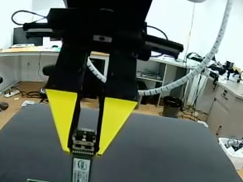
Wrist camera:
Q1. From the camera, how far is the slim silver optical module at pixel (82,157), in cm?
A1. 10.7 cm from the camera.

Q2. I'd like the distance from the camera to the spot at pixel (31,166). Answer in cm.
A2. About 30.0 cm from the camera.

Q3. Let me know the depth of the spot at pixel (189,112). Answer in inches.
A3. The camera is 100.8 in from the spot at pixel (189,112).

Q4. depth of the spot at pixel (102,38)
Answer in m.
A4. It's 0.144 m away.

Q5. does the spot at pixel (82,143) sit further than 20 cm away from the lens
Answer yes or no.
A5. No.

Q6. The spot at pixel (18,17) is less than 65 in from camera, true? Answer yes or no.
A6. No.

